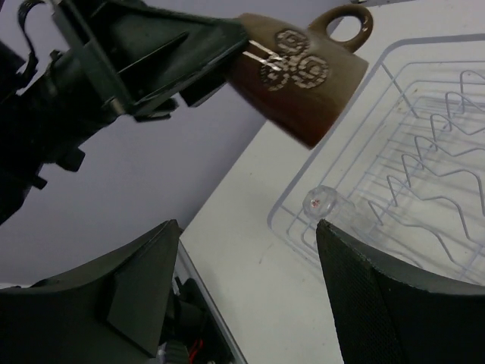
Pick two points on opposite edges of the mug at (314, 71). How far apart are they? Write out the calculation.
Physical size: about 7.6 cm
Edge pixels: (238, 56), (360, 81)
Size in the image = sqrt((360 - 238)^2 + (81 - 56)^2) = 125 px
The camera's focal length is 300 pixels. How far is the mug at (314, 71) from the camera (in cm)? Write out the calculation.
Distance = focal length * physical size / size in the image = 300 * 7.6 / 125 = 18.2 cm
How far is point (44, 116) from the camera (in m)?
0.225
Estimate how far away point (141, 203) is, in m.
0.700
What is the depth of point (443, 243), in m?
0.341
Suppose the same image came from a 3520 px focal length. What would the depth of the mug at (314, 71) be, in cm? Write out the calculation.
Distance = focal length * physical size / size in the image = 3520 * 7.6 / 125 = 214.0 cm
